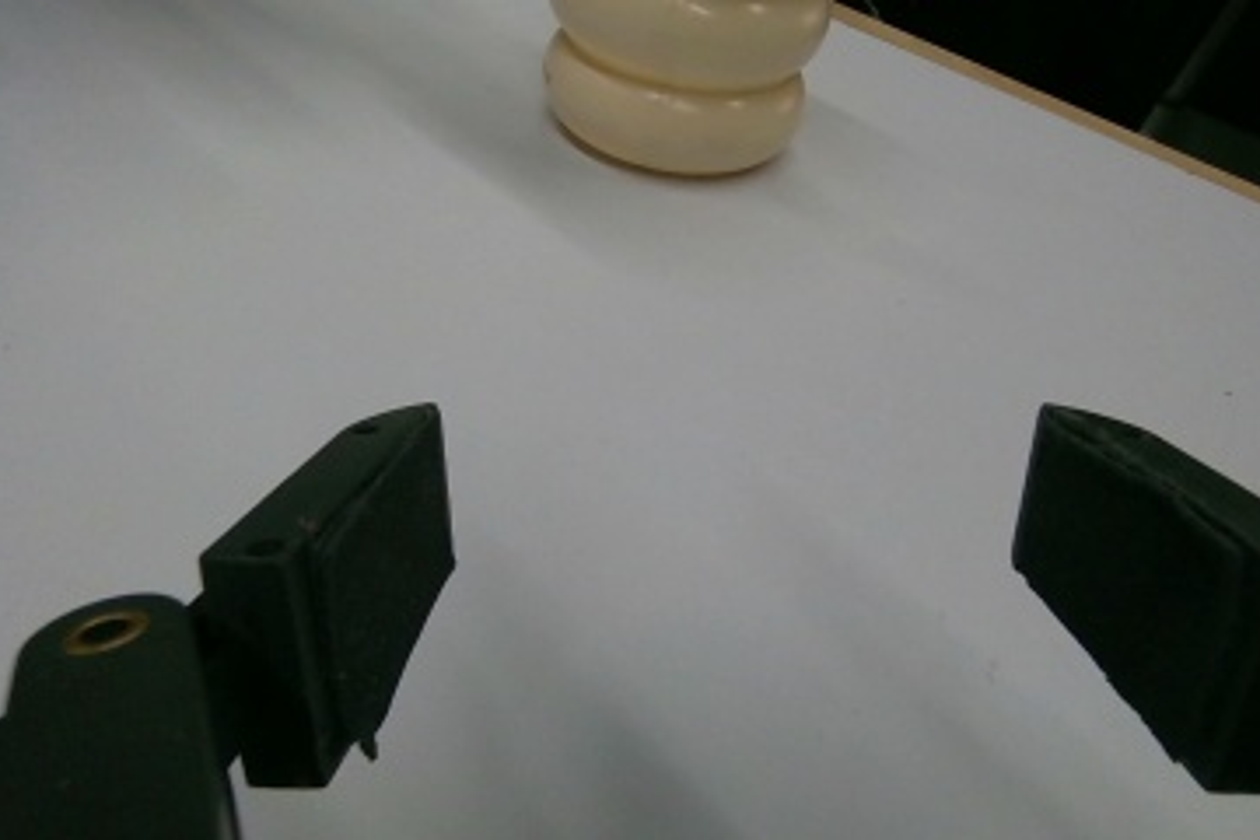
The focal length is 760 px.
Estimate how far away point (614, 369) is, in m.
0.206
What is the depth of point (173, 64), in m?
0.291
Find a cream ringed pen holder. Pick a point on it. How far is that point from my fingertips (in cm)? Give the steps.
Where the fingertips would meet: pixel (726, 478), depth ≈ 11.2 cm
Cream ringed pen holder: pixel (670, 71), depth ≈ 25.3 cm
Forward = object depth - fingertip depth = 25.3 - 11.2 = 14.1 cm
Right of the fingertips ≈ -0.7 cm
Down from the fingertips ≈ -12.5 cm
Total distance = √(forward² + right² + down²) = √(14.1² + (-0.7)² + (-12.5)²) = 18.9 cm
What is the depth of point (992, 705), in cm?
15.3
